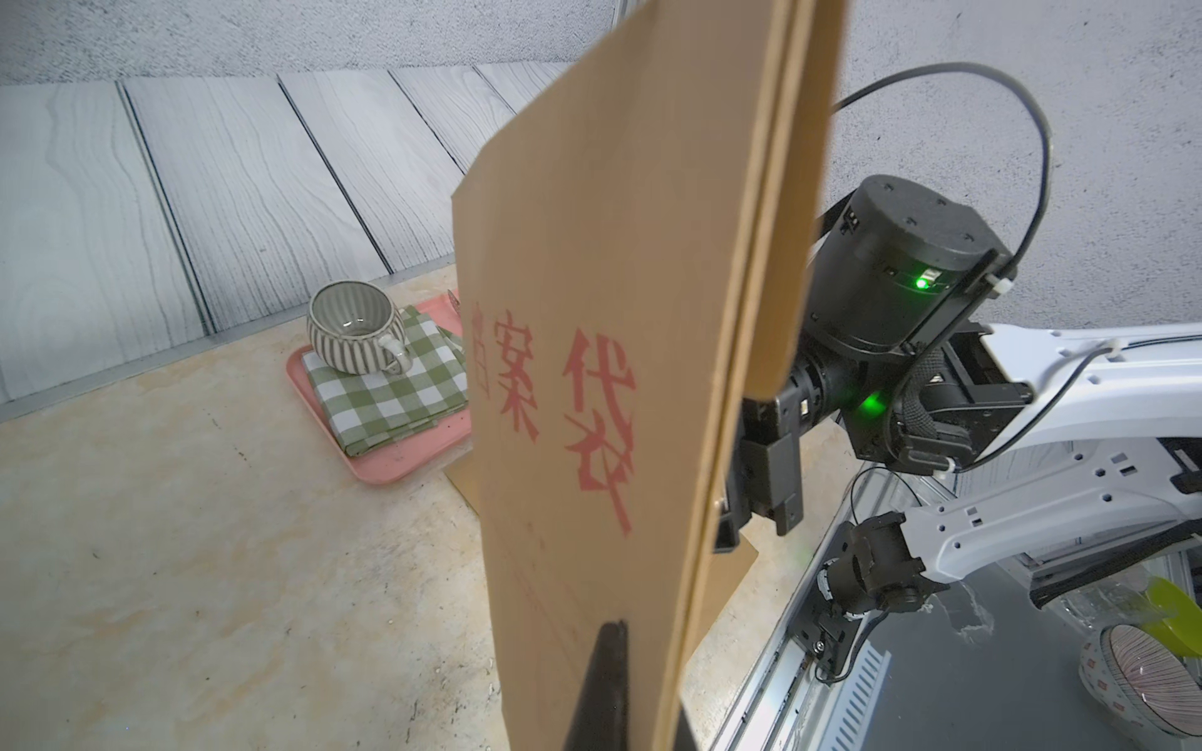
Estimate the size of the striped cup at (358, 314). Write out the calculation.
Real size ~ 10.8 cm
Opposite edges: (358, 281), (359, 374)
Size in the image = sqrt((359 - 358)**2 + (374 - 281)**2) = 93 px
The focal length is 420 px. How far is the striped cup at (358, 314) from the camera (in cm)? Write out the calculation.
Depth = focal length * real size / size in the image = 420 * 10.8 / 93 = 48.8 cm
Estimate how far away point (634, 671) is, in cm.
7.7
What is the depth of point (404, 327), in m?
0.537
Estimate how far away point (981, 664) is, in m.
0.544
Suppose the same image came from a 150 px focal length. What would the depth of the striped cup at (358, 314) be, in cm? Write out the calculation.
Depth = focal length * real size / size in the image = 150 * 10.8 / 93 = 17.4 cm
